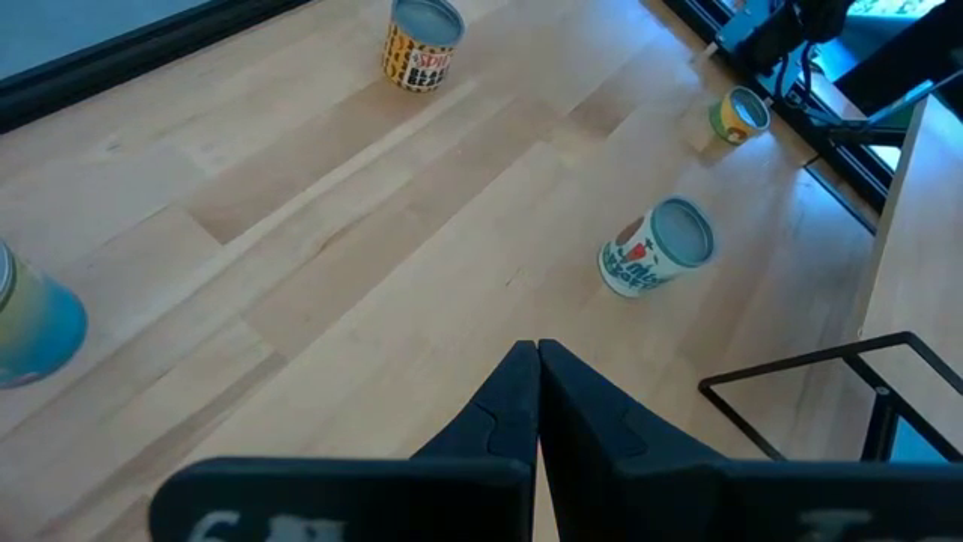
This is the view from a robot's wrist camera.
<question>Planning a pinch grasp: is the small can @ x=664, y=246 narrower than the 12 centimeters finger gap?</question>
<answer>yes</answer>
<question>Depth check: which is nearer the camera, the small can @ x=664, y=246 or the yellow-green can @ x=741, y=119?</question>
<answer>small can</answer>
<question>Okay, and how long is the small can @ x=664, y=246? [cm]</question>
<answer>10.3</answer>
